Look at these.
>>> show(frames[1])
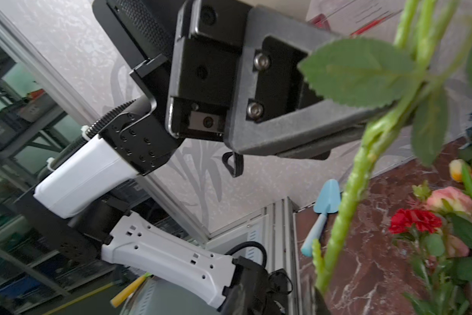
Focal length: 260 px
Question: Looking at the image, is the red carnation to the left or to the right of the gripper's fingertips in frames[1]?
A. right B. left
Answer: A

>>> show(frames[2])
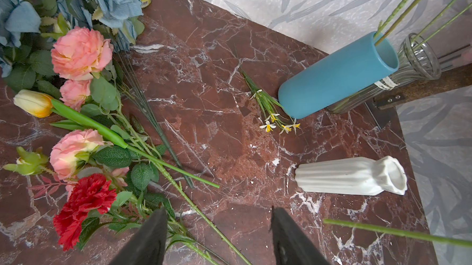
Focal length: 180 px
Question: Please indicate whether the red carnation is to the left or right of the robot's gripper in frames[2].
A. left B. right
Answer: A

